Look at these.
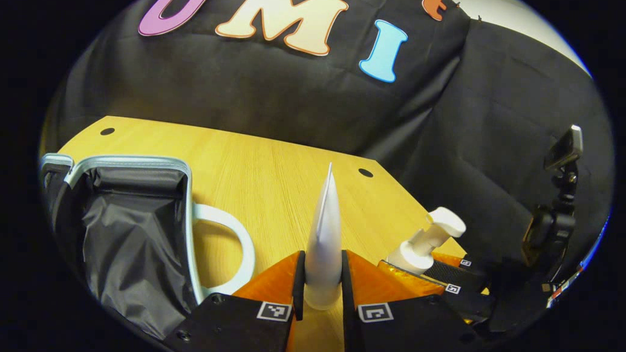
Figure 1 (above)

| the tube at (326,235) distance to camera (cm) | 10 |
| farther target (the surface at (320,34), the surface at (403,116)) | surface at (403,116) |
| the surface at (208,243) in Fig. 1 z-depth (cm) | 22 |
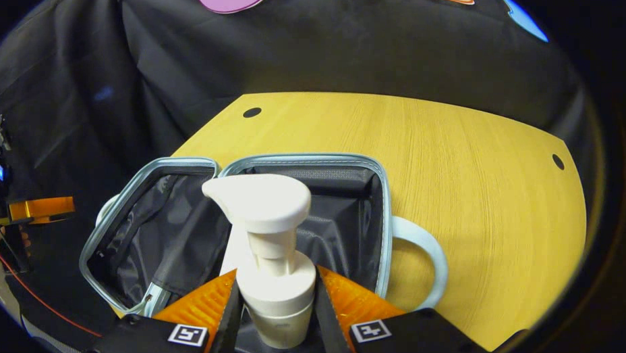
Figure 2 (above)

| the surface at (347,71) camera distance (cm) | 51 |
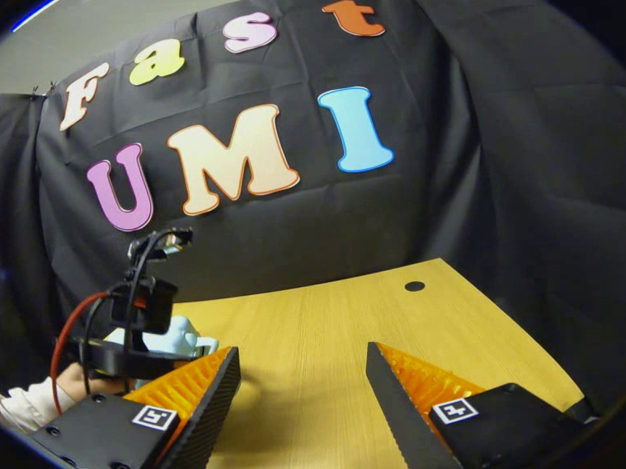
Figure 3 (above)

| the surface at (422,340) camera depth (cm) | 46 |
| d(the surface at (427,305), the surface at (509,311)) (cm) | 55 |
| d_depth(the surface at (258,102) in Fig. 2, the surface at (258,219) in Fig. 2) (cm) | 57 |
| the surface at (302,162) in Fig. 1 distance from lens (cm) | 54 |
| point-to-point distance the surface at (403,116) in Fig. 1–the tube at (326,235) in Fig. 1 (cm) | 72 |
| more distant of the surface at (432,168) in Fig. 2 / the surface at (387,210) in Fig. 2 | surface at (432,168) in Fig. 2 |
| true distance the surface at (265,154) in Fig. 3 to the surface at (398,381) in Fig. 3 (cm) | 74 |
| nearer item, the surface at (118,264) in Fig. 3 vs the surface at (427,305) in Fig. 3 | surface at (427,305) in Fig. 3 |
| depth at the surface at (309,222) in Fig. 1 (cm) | 32 |
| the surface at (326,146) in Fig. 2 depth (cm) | 44 |
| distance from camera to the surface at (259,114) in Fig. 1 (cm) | 55 |
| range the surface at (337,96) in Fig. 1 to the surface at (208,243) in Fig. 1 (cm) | 57 |
